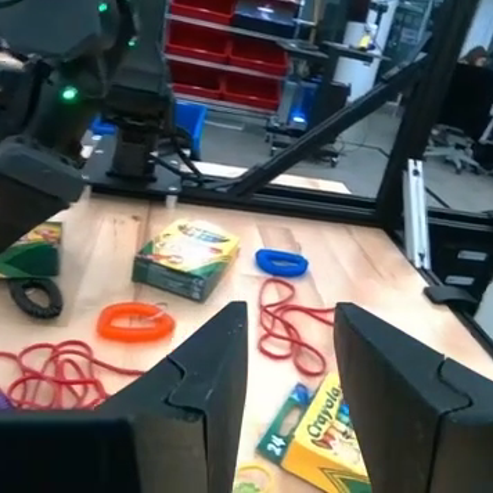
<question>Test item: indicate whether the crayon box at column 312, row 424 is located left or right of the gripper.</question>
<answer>Right.</answer>
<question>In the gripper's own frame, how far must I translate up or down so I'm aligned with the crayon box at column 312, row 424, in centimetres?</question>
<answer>14.0 cm down.</answer>
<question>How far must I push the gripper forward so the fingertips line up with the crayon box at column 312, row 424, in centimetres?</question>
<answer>12.5 cm.</answer>
